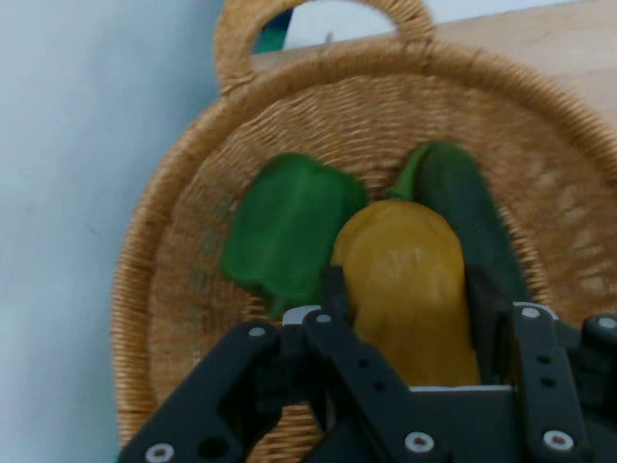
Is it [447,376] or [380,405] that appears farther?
[447,376]

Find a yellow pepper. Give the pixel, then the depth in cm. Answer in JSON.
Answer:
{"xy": [409, 279], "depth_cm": 17.5}

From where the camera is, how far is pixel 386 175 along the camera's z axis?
0.328 metres

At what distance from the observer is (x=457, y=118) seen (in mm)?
305

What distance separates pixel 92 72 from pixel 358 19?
0.634 feet

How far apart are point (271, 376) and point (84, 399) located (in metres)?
0.319

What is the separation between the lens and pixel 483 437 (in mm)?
104

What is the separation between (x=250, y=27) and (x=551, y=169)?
161 millimetres

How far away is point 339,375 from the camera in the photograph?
115 mm

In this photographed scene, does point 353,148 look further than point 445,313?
Yes

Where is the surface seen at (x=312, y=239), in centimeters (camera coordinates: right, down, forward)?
(0.2, 0.5, 29.3)

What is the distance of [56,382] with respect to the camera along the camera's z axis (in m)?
0.394

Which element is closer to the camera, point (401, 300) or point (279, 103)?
point (401, 300)

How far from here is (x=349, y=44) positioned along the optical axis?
295mm

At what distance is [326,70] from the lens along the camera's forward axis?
304 millimetres

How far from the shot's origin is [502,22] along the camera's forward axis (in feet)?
1.158

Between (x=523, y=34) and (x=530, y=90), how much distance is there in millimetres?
86

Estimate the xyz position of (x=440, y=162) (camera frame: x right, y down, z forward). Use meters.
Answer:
(0.068, -0.036, 0.304)
